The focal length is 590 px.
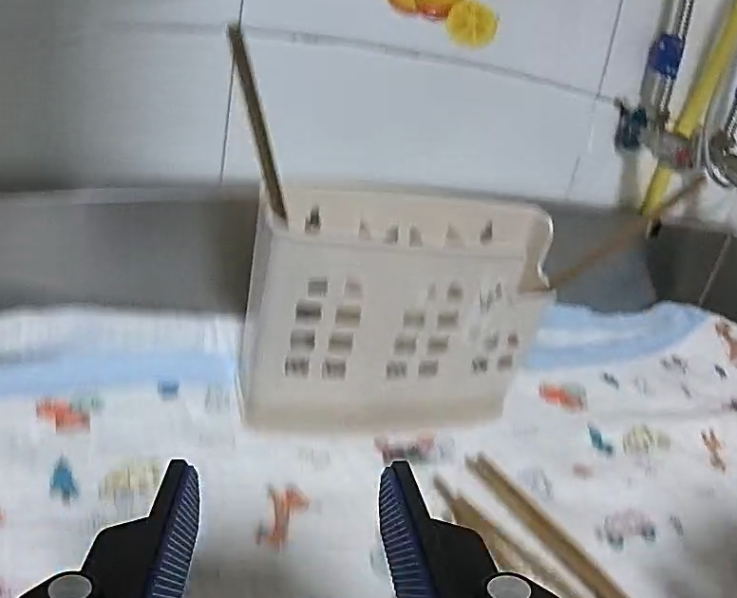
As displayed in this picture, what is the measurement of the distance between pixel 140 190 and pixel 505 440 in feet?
1.008

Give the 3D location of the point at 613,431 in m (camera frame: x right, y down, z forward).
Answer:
(0.202, 0.104, 0.439)

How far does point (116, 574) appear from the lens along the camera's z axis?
75 millimetres

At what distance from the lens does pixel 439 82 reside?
432 mm

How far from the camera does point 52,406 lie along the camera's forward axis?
0.328 m

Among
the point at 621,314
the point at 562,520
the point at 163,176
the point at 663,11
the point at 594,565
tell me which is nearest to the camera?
the point at 594,565

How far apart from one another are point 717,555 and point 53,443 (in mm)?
457

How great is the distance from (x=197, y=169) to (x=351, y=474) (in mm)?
233

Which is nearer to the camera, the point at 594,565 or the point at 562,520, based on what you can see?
the point at 594,565

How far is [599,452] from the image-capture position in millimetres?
415

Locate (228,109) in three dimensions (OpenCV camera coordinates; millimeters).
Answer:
(-94, -132, 381)

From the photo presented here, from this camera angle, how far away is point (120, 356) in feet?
1.227

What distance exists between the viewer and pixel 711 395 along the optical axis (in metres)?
0.523

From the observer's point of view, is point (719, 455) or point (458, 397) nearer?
point (458, 397)

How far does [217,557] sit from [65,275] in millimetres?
221

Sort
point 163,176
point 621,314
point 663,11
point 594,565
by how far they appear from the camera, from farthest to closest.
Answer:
1. point 621,314
2. point 663,11
3. point 163,176
4. point 594,565

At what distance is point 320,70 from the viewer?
392 millimetres

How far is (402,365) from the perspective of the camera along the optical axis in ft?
1.170

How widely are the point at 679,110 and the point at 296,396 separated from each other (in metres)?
0.502

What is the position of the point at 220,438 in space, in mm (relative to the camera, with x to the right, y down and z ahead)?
(-90, 86, 346)

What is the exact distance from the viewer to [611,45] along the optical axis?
1.546 ft

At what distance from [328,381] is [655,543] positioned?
0.253 meters

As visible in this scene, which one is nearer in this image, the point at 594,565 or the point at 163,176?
the point at 594,565
